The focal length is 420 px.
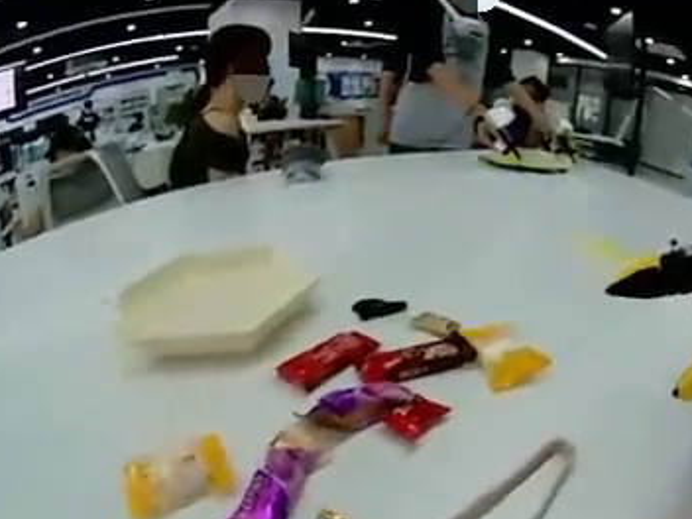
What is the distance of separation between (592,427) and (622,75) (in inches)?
83.69

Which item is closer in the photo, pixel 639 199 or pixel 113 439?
pixel 113 439

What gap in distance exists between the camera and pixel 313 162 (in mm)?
995

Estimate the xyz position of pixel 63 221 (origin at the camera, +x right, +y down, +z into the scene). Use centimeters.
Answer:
(-121.7, -23.3, 150.5)

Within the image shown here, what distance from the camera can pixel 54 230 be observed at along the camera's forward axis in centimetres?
84.0

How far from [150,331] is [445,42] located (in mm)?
1442

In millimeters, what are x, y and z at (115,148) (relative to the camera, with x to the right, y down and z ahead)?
(-816, -430, 1286)

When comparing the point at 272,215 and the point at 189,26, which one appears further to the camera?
the point at 189,26

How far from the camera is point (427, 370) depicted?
31.1 cm

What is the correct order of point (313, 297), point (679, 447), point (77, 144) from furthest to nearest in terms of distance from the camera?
point (77, 144) → point (313, 297) → point (679, 447)

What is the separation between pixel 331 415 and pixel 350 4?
610.2 centimetres

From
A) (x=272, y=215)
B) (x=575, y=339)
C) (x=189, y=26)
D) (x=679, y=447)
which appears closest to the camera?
(x=679, y=447)

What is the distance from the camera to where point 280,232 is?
2.112 ft

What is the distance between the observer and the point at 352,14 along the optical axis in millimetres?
5167

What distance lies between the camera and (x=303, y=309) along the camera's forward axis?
0.415m

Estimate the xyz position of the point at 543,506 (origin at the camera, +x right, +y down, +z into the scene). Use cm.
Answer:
(11.4, 13.9, 19.0)

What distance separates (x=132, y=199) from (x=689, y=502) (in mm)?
1363

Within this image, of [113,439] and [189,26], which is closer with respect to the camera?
[113,439]

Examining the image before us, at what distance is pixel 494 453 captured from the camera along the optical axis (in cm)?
23.2

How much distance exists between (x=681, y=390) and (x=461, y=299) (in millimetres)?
297

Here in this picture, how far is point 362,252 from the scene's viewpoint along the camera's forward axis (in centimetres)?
55.2

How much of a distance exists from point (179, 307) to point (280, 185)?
0.585 meters

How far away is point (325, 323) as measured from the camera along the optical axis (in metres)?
0.388
